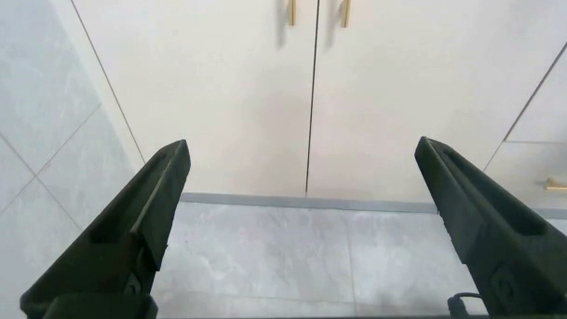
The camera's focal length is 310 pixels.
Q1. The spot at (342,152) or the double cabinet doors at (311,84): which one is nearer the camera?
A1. the double cabinet doors at (311,84)

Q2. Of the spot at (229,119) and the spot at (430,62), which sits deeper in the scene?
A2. the spot at (229,119)

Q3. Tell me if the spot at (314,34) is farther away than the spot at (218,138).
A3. no

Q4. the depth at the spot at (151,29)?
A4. roughly 514mm

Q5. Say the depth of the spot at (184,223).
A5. roughly 854mm

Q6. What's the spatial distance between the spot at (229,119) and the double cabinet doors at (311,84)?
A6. roughly 185mm

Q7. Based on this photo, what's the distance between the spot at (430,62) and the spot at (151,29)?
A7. roughly 486mm

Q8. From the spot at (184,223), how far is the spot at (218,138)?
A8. roughly 327mm

